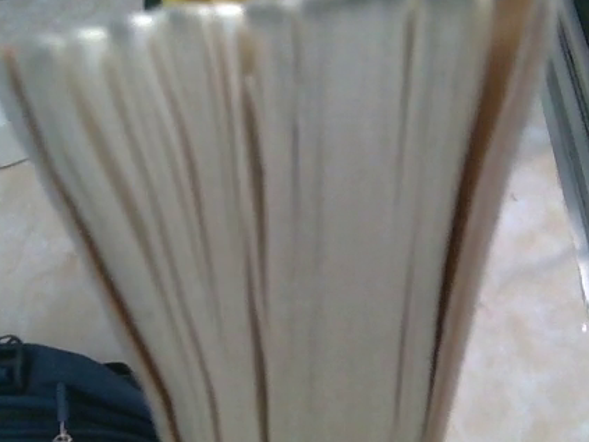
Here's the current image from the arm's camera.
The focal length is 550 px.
**Question:** The spot at pixel [53, 339] and the spot at pixel [0, 155]: which of them is farther from the lens?
**Answer:** the spot at pixel [0, 155]

**Question:** Is the spot at pixel [145, 229] less than 21 mm from the camera? Answer yes or no.
**Answer:** no

**Question:** Am I right that the spot at pixel [68, 49] is closer to the camera than the spot at pixel [586, 110], or not? Answer yes or no.
**Answer:** yes

**Question:** What's the depth of the spot at pixel [17, 420] in this frame, in millimeters?
**Answer:** 310 mm

**Question:** Depth of the spot at pixel [405, 116] from the viewer, in millimeters?
**Answer:** 46 mm

